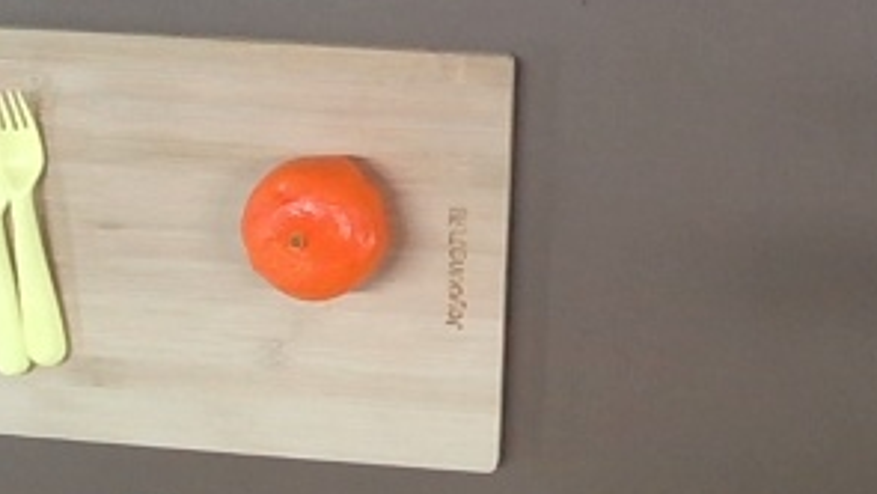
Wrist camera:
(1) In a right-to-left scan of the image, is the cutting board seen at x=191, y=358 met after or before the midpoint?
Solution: After.
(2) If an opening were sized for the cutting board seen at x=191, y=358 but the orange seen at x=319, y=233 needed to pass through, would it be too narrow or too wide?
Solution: Too wide.
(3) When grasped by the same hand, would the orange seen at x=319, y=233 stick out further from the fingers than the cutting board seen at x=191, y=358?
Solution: No.
